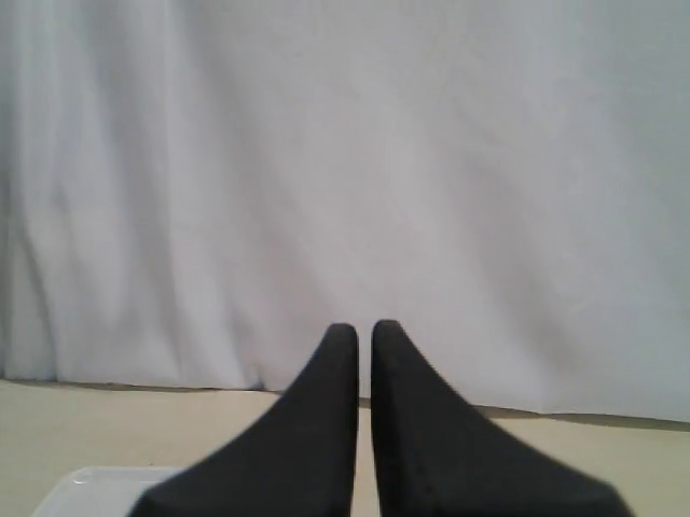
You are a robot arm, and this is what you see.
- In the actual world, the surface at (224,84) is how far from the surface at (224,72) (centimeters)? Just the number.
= 1.5
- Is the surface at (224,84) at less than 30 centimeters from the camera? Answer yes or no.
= No.
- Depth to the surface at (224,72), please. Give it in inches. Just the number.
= 26.9
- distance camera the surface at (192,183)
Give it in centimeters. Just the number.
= 74.1
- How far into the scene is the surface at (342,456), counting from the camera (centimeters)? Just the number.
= 6.6
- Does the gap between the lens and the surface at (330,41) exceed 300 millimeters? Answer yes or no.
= Yes.
